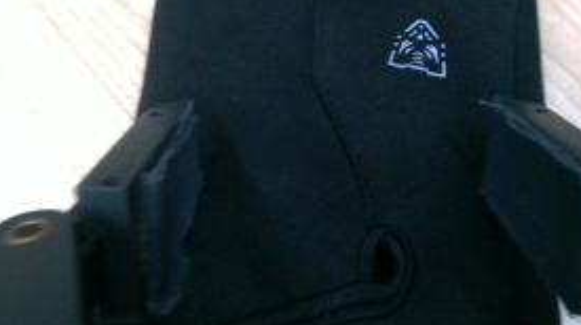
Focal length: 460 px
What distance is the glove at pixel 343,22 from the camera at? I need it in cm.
About 10.4 centimetres from the camera.
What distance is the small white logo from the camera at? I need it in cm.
About 10.1 centimetres from the camera.
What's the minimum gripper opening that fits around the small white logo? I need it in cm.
Probably around 1.1 centimetres.
